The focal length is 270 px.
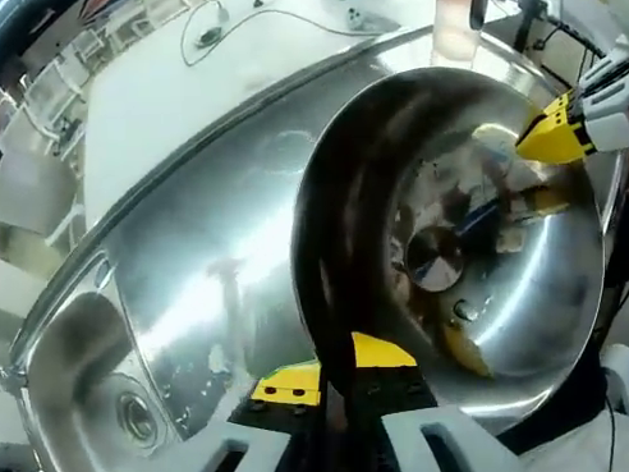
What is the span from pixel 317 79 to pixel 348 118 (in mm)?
250

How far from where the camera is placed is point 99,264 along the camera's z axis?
269 mm

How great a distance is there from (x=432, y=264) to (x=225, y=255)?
6.90 inches

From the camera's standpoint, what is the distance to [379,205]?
0.14m

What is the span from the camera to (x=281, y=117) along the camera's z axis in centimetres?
29.6

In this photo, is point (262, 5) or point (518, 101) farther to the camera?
point (262, 5)

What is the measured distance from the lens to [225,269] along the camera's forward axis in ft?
0.77

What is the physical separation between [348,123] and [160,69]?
73.9 cm

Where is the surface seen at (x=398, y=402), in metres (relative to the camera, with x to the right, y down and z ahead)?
(0.024, 0.048, 0.065)

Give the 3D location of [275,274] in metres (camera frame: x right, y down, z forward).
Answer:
(-0.033, 0.032, 0.223)

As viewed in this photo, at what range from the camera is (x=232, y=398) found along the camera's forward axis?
7.35 inches

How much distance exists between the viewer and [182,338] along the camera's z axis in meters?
0.21

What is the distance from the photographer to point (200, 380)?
196 millimetres

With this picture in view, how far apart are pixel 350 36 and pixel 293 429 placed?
0.60 metres

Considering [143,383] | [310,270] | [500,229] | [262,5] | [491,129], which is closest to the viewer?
[310,270]

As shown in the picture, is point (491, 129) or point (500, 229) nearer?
point (491, 129)

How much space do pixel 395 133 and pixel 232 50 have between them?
570 millimetres

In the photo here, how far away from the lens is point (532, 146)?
11.7 cm

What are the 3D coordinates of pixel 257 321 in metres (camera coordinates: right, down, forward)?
(-0.047, 0.070, 0.210)

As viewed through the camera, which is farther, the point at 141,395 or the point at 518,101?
the point at 141,395

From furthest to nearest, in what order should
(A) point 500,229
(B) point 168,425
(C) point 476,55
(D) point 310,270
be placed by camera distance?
(C) point 476,55 → (B) point 168,425 → (A) point 500,229 → (D) point 310,270

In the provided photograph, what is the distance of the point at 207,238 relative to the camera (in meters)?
0.25

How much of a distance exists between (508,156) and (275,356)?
219 mm
